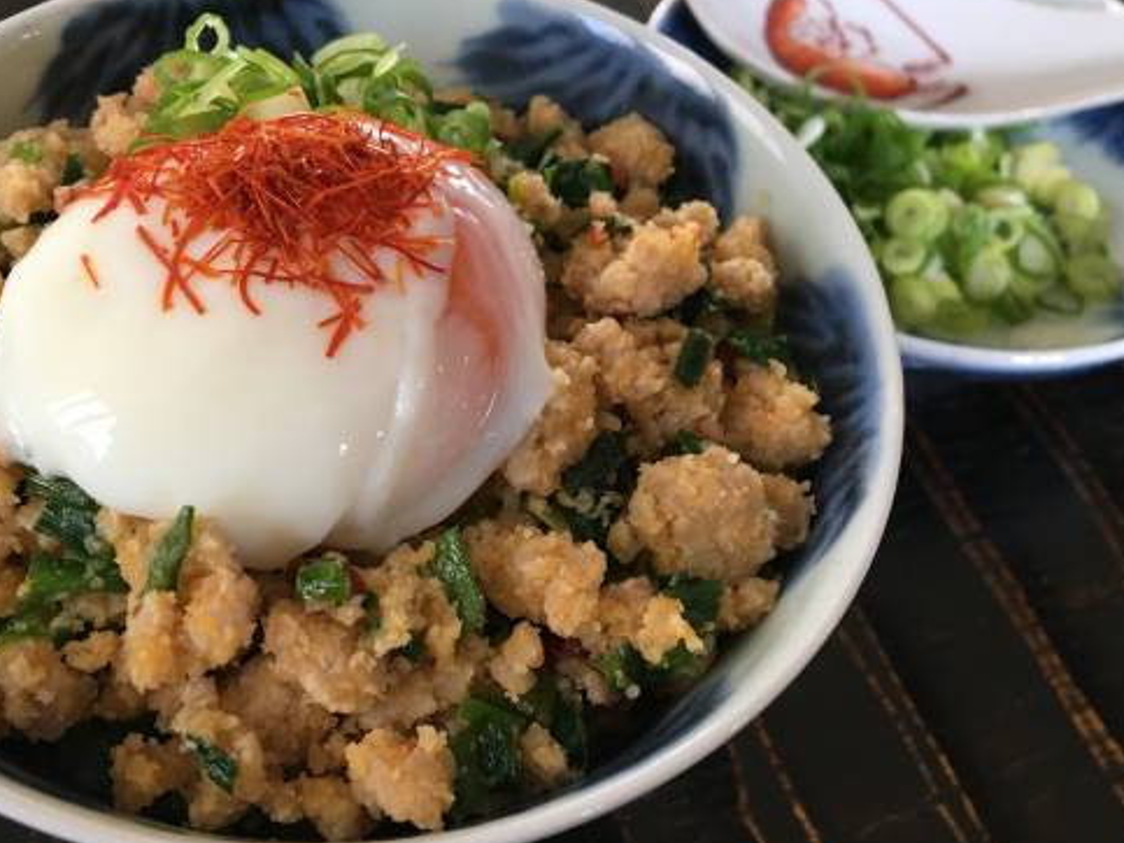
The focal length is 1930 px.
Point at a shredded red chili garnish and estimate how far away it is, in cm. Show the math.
Pixel: (287, 206)
Edges: (73, 196), (427, 206)
Size in pixels = sqrt((427 - 73)^2 + (206 - 196)^2) = 354 px
True size: about 4.1 cm
Distance = focal length * true size / size in pixels = 1930 * 4.1 / 354 = 22.4 cm
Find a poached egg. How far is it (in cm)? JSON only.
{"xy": [268, 376], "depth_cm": 21.4}
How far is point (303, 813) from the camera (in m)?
0.207
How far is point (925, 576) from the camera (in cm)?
27.4
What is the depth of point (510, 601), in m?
0.217
